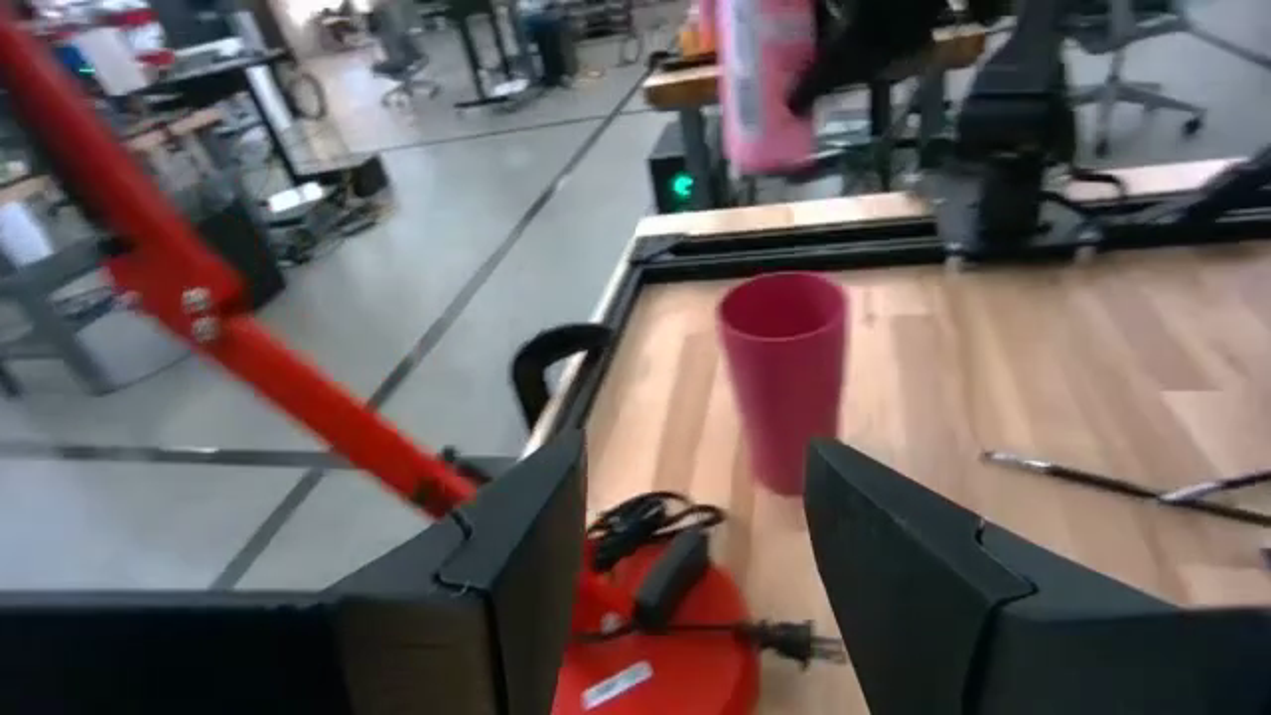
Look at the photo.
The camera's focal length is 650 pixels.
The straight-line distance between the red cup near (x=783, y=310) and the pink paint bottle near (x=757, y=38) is 6 inches.
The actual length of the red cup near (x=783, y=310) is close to 6 inches.
